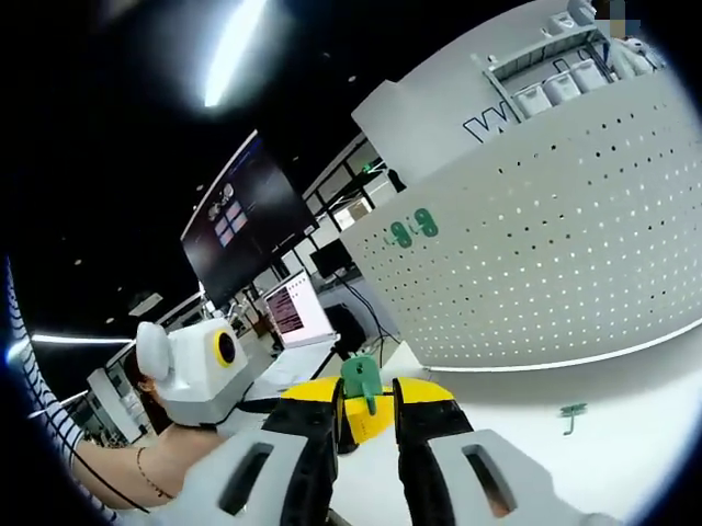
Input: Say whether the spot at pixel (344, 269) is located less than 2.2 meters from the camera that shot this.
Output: No
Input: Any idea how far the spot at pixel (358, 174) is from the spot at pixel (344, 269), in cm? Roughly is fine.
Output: They're about 194 centimeters apart.
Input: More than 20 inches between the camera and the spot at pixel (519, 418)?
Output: No
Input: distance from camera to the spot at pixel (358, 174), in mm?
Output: Its depth is about 3914 millimeters.
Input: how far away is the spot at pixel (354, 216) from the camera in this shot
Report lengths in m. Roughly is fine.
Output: 4.42 meters.
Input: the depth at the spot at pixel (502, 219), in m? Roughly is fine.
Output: Maybe 0.25 meters.
